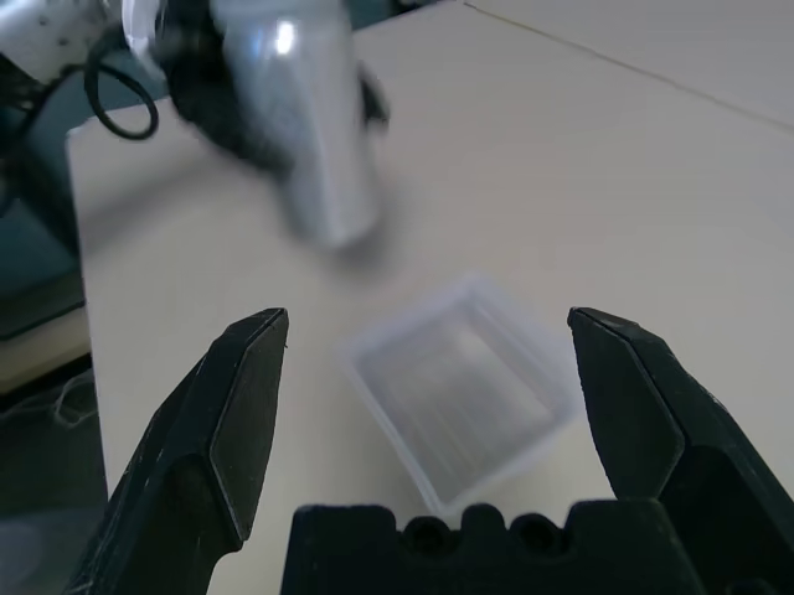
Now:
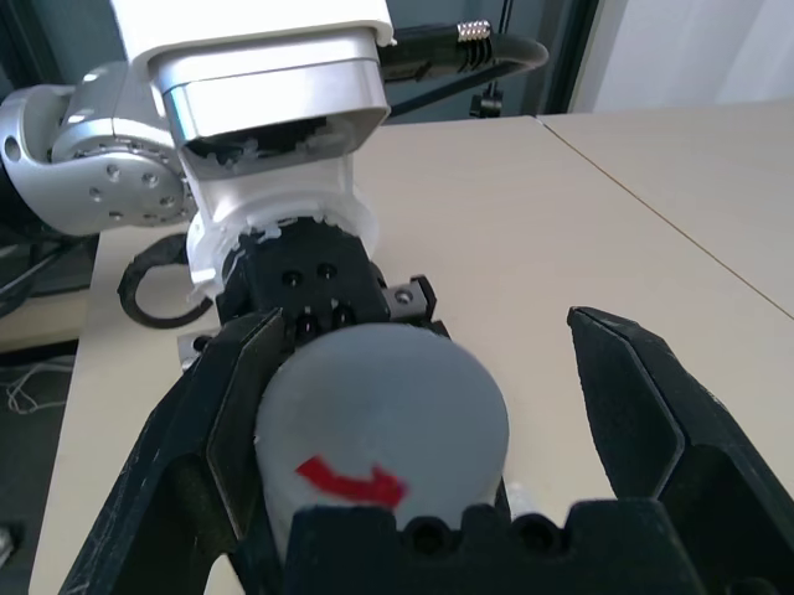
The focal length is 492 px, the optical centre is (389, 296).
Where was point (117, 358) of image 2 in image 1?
[127, 292]
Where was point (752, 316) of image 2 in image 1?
[677, 112]
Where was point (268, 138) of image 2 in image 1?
out of view
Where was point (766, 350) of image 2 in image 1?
[691, 135]
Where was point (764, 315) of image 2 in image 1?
[688, 108]
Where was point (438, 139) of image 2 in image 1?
[366, 49]
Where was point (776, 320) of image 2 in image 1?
[698, 110]
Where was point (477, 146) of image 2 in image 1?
[404, 45]
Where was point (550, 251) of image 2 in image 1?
[486, 110]
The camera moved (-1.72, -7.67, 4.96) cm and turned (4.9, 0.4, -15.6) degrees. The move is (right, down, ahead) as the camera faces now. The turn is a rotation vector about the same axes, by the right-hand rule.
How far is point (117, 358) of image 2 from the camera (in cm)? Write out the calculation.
Match in image 1: (127, 292)
Lens distortion: small
Corrected for the turn = (127, 292) rotated by (-4.9, -0.4, 15.6) degrees = (129, 263)
Parallax in y = 263 - 358 = -95 px
Pixels from centre = 263 - 296 = -33 px
Depth = (focal length * move down - pixels from centre * move ahead) / parallax = (492 * (-7.67) - (-33) * 4.96) / (-95) = (-3773.64 - (-163.68)) / (-95) = -3609.96 / (-95) = 38.0 cm
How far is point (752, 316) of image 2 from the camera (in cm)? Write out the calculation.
Match in image 1: (677, 112)
Lens distortion: small
Corrected for the turn = (677, 112) rotated by (-4.9, -0.4, 15.6) degrees = (699, 239)
Parallax in y = 239 - 316 = -77 px
Pixels from centre = 239 - 296 = -57 px
Depth = (focal length * move down - pixels from centre * move ahead) / parallax = (492 * (-7.67) - (-57) * 4.96) / (-77) = (-3773.64 - (-282.72)) / (-77) = -3490.92 / (-77) = 45.3 cm
